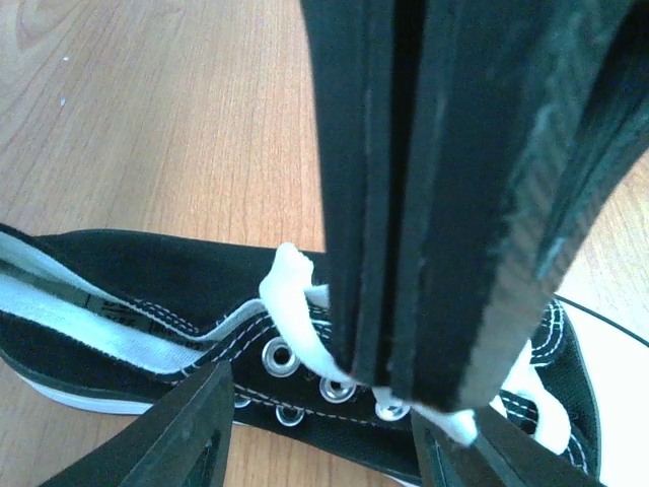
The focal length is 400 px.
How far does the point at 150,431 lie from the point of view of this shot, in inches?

Its depth is about 2.4 in.

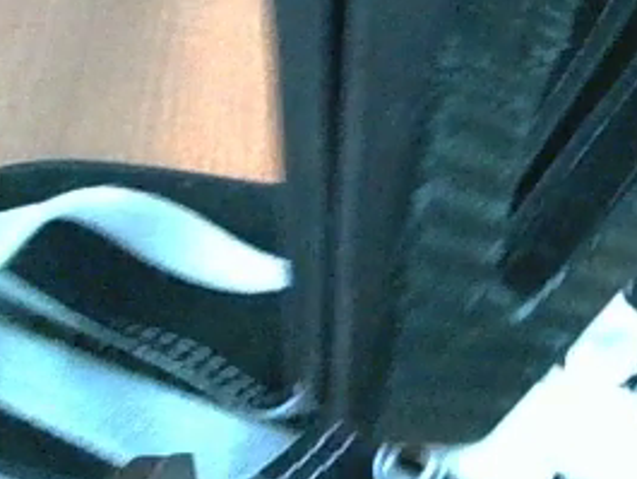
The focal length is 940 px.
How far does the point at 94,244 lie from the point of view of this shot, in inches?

Its depth is about 6.6 in.

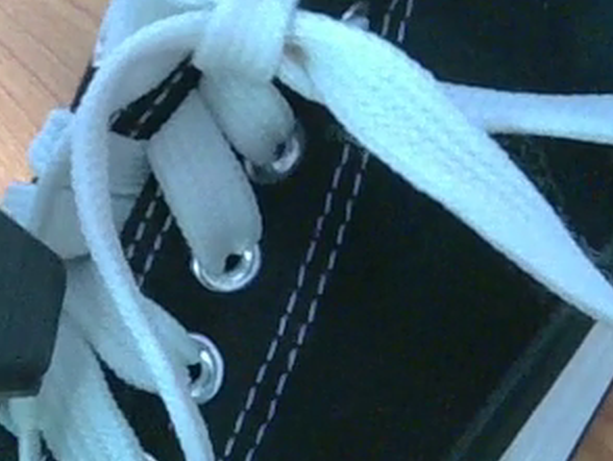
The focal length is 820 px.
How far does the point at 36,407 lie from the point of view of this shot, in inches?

Its depth is about 4.0 in.

